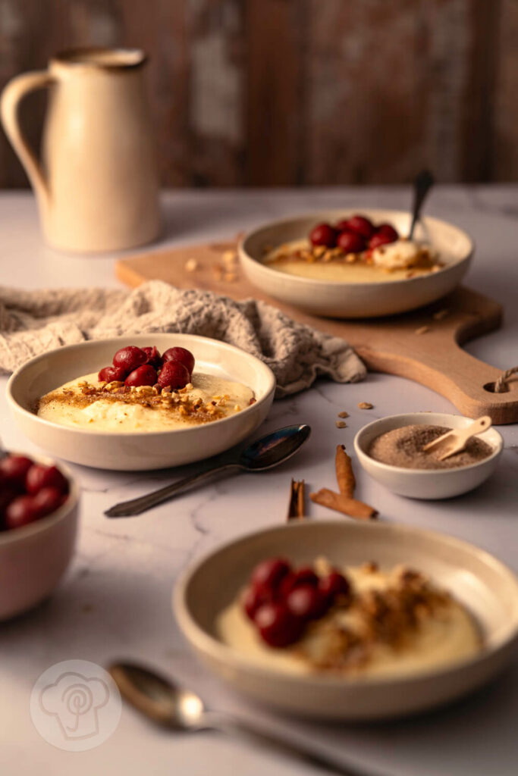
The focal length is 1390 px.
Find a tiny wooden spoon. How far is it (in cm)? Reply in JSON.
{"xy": [458, 438], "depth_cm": 90.2}
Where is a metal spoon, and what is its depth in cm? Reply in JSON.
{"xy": [244, 462], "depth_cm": 93.4}
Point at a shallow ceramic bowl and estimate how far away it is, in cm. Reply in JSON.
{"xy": [144, 441], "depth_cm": 88.2}
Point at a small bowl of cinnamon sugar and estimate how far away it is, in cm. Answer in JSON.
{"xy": [419, 464], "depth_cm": 89.1}
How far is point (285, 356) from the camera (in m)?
1.055
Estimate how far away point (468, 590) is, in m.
0.769
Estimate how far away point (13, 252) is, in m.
1.407
